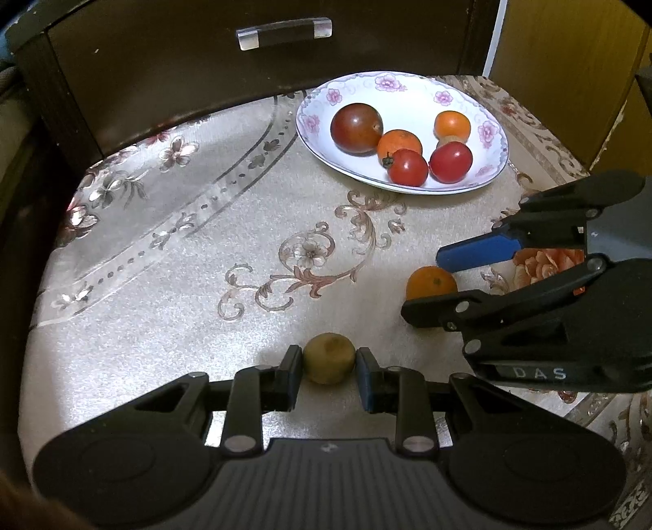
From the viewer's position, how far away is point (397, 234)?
0.668 feet

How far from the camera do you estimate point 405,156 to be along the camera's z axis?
183mm

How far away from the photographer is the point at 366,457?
0.055 m

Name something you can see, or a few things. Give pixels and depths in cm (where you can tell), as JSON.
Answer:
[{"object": "small yellow-brown fruit", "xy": [329, 358], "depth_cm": 13.8}, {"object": "patterned cloth", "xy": [183, 253], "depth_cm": 19.8}, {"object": "yellow wooden panel", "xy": [562, 69]}]

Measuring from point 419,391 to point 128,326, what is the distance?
0.183 meters

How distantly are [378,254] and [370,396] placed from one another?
114 millimetres

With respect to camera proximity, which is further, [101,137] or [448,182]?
[101,137]

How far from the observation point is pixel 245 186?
0.226 meters

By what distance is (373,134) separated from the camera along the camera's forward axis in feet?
0.664

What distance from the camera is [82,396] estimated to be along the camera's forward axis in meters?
0.142

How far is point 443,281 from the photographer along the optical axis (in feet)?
0.527

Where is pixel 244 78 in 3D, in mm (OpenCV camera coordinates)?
(-84, -205, 248)

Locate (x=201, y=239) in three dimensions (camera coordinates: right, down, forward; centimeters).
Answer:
(-9.0, -3.1, 20.3)

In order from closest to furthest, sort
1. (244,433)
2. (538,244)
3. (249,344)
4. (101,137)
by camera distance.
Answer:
(244,433) → (538,244) → (249,344) → (101,137)

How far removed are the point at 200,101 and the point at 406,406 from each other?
0.319 m

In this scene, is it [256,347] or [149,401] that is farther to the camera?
[256,347]

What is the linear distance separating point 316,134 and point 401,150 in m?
0.076

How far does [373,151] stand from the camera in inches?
8.86
